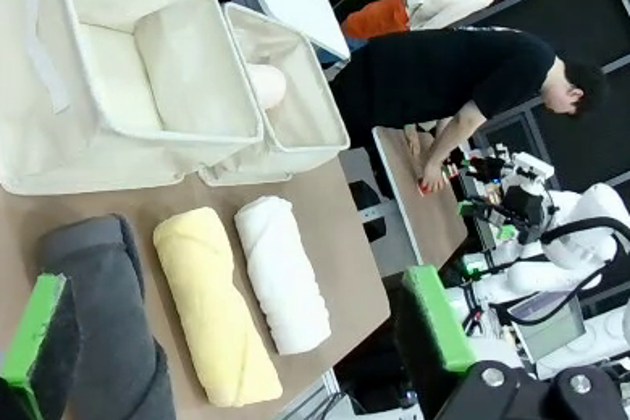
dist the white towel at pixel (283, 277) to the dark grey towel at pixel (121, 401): 35.3 cm
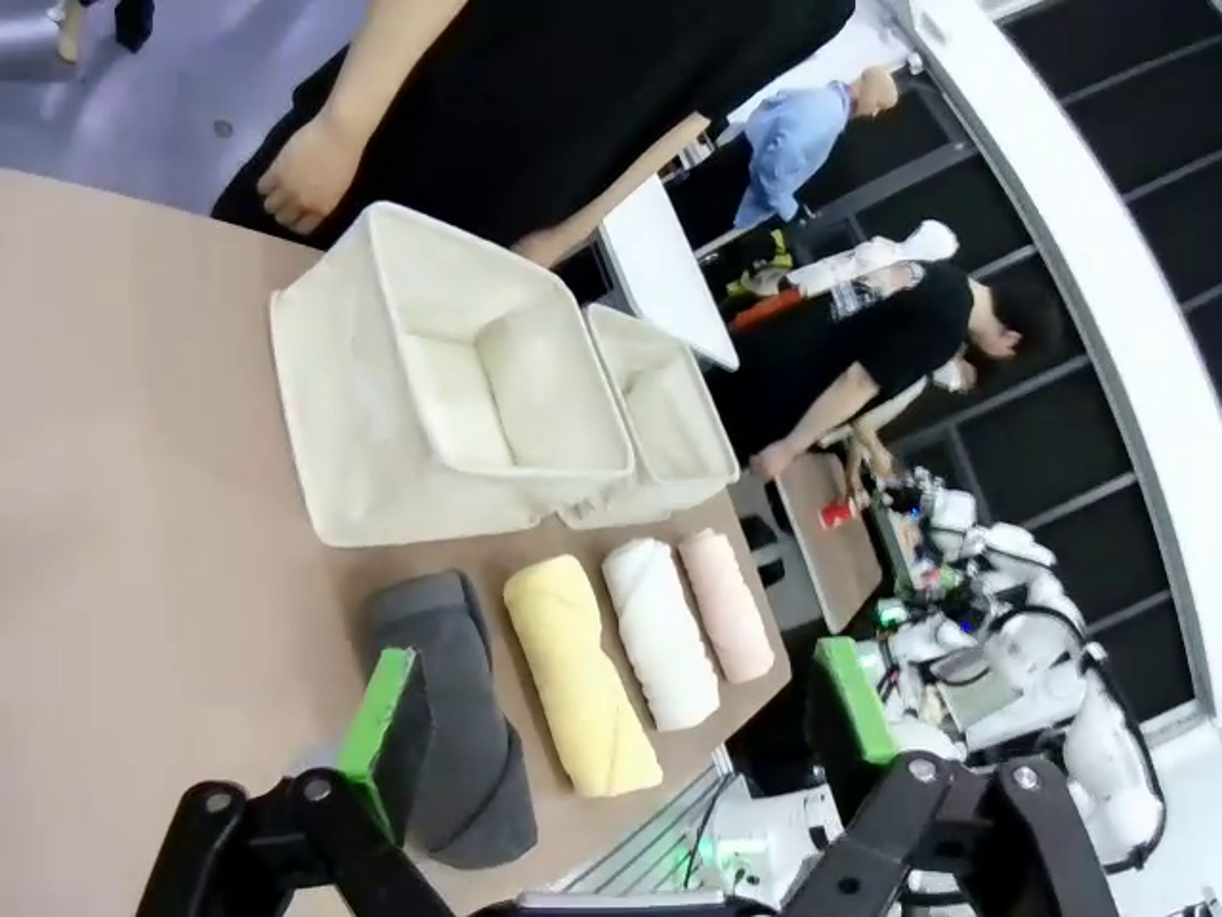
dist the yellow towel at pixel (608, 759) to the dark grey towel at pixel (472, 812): 17.5 cm
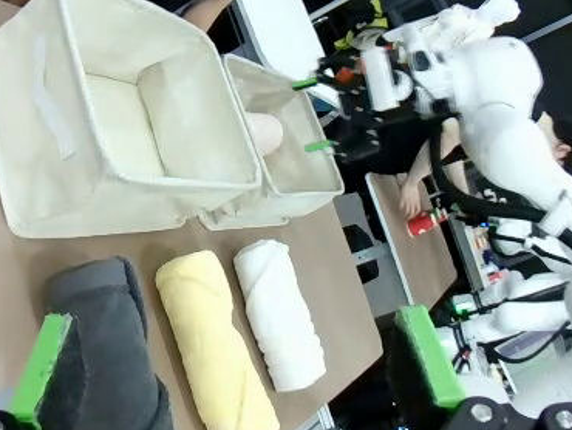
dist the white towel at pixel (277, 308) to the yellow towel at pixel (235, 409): 19.6 cm
